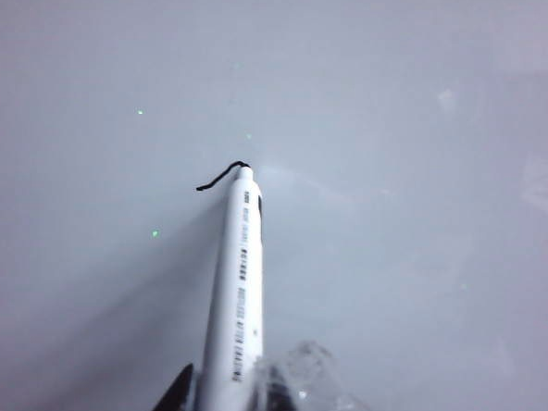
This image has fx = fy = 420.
Input: which is nearer, the spot at pixel <516, 256> or the spot at pixel <227, 246>
Answer in a sentence.
Output: Comparing the spot at pixel <516, 256> and the spot at pixel <227, 246>, the smaller distance from the camera belongs to the spot at pixel <227, 246>.
Input: Judging by depth only, is the spot at pixel <29, 131> nearer to the viewer than the spot at pixel <462, 81>?
Output: No.
Input: Is the spot at pixel <231, 284> in excess of 2 inches from the lens?
Output: Yes.
Input: How much distance separates the camera from the spot at pixel <145, 197>? Answer in a sentence.
Output: Relative to the camera, the spot at pixel <145, 197> sits at a depth of 8.0 inches.
